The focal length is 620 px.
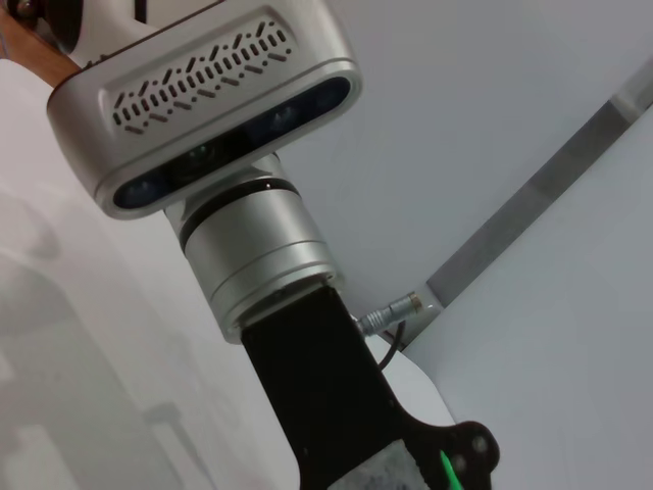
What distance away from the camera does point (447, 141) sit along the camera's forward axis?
0.695 metres

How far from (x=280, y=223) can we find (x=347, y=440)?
2.95 inches

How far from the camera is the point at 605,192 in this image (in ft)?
2.249

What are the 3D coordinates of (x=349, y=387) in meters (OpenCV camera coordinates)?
(0.005, 0.045, 0.196)

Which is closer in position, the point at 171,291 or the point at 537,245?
the point at 171,291

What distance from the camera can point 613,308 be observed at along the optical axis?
591 millimetres

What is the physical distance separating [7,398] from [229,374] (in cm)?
13.9

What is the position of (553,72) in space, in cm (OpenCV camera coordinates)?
(23.7, -18.7, 67.1)

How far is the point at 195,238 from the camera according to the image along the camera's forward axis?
0.721ft

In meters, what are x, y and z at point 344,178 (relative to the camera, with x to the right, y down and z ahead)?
(0.012, -0.076, 0.684)

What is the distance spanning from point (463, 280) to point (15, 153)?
573 mm

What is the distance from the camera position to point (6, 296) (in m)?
0.279

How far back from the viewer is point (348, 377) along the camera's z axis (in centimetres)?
19.7

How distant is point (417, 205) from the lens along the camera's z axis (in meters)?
0.750

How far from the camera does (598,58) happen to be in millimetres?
674

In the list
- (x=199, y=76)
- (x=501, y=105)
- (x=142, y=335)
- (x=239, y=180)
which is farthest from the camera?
(x=501, y=105)

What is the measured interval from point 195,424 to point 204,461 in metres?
0.022

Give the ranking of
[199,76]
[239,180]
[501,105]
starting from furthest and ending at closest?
[501,105] > [239,180] > [199,76]

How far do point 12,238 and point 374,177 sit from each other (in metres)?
0.443

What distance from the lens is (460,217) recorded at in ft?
2.584

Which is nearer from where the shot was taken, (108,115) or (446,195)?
(108,115)

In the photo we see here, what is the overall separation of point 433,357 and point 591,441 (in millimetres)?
254

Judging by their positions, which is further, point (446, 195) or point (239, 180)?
point (446, 195)
